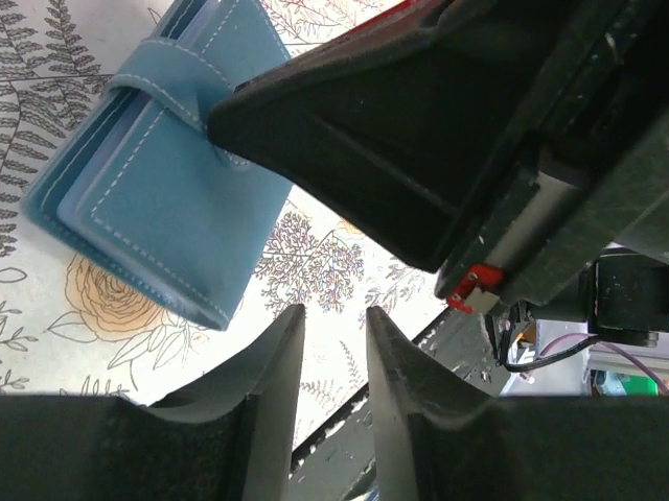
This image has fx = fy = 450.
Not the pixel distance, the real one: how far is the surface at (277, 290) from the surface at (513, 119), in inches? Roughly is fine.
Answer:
They're about 6 inches apart.
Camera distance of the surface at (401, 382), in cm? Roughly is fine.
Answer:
Looks like 8 centimeters.
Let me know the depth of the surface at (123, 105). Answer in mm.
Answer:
Its depth is about 129 millimeters.
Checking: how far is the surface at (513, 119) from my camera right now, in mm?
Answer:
About 86 millimeters.
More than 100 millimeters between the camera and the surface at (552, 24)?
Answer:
No.
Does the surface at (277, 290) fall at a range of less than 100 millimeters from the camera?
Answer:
No.
